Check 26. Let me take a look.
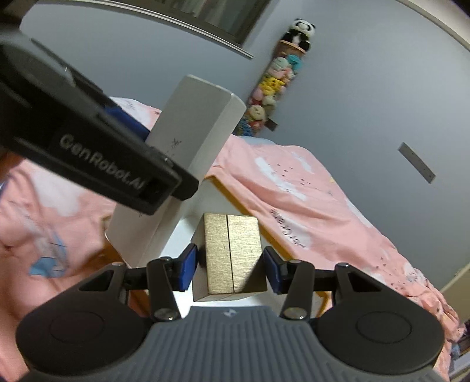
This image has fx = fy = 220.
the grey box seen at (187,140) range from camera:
13 cm.
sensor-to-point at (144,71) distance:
119 cm.
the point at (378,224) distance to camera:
164 cm.
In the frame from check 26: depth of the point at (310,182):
89 cm.
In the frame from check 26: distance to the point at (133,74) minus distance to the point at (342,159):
-63 cm.
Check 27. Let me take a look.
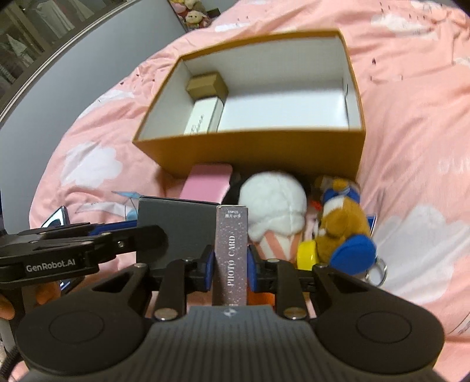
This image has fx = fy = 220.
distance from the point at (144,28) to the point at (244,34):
147 cm.
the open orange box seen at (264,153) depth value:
25 cm.
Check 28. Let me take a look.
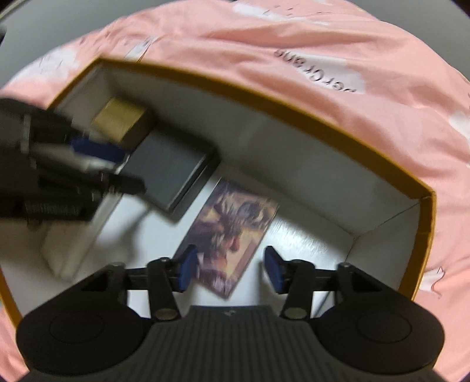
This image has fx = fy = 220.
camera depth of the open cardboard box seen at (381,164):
10 cm.
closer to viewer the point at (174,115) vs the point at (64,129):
The point at (64,129).
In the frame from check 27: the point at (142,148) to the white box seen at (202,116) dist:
14 cm.
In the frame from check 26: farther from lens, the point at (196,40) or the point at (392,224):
The point at (392,224).
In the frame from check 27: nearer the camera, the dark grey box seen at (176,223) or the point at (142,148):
The dark grey box seen at (176,223).
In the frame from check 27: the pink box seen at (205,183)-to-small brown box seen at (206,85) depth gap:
9 cm.
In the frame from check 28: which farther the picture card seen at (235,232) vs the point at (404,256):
The picture card seen at (235,232).
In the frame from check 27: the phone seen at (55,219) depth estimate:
29 cm.
